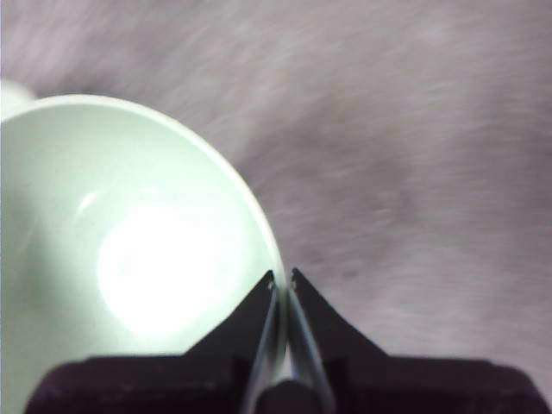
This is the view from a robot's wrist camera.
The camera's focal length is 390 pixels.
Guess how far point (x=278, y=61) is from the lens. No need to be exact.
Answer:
About 297 millimetres.
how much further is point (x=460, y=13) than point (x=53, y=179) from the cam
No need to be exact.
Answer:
About 117 millimetres.
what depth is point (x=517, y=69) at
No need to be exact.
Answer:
About 261 millimetres.
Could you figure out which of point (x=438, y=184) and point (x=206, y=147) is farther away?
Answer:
Point (x=438, y=184).
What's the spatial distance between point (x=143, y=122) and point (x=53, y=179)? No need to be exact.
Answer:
About 48 millimetres.
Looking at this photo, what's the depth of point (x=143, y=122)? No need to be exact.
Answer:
About 144 millimetres.
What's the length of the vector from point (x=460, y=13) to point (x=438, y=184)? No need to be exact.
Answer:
About 125 millimetres.
